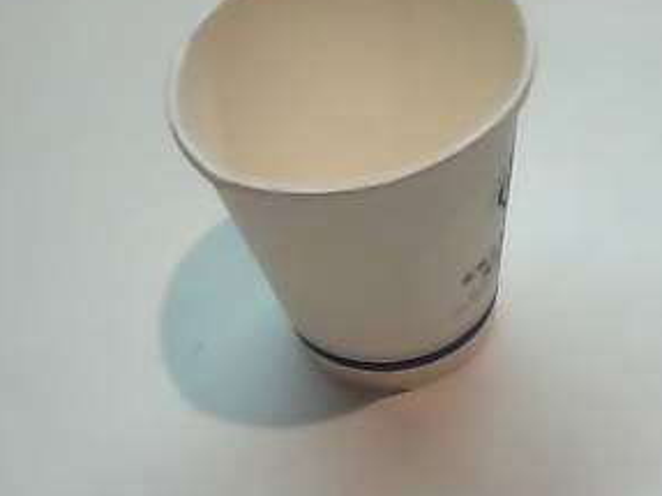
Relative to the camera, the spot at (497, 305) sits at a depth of 26.3 centimeters.
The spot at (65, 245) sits 30.1 centimeters from the camera.
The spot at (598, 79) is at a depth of 30.7 centimeters.
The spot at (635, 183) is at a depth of 28.1 centimeters.
